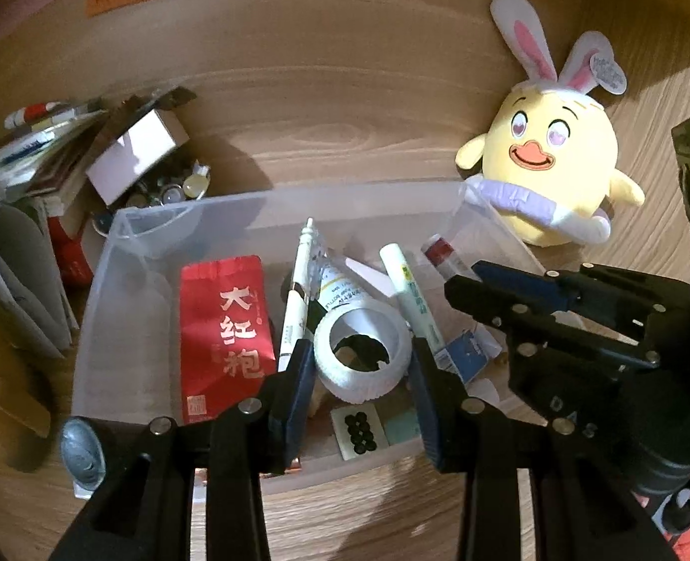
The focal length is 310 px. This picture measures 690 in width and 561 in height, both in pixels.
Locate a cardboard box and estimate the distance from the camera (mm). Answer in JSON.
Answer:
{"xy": [136, 157], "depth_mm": 166}

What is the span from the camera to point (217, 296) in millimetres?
170

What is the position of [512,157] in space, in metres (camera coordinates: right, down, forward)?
(0.161, -0.119, 0.248)

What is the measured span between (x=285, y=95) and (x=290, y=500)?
0.305 metres

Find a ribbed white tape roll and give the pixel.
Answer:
[361, 355]

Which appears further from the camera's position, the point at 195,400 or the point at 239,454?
the point at 195,400

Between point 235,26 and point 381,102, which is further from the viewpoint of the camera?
point 381,102

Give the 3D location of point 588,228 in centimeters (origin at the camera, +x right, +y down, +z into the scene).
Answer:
(22.0, -4.5, 21.1)

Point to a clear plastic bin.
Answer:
[114, 267]

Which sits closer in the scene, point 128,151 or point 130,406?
point 130,406

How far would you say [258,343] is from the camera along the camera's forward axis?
0.161 meters

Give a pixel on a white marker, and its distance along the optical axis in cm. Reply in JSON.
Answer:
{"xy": [414, 302], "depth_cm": 19.4}

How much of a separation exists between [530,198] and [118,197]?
334mm

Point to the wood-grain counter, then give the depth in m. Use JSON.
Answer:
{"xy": [364, 112], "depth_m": 0.272}

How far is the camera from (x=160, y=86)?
0.188m

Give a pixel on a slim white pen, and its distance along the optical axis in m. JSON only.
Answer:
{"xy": [296, 297], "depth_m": 0.161}

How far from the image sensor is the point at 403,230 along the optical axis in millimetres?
241

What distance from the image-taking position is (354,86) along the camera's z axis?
9.73 inches

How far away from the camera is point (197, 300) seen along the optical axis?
167 mm

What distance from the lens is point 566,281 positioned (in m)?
0.124

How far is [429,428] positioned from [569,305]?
0.105 m

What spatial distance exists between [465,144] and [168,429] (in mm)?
382

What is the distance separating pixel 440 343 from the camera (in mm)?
179
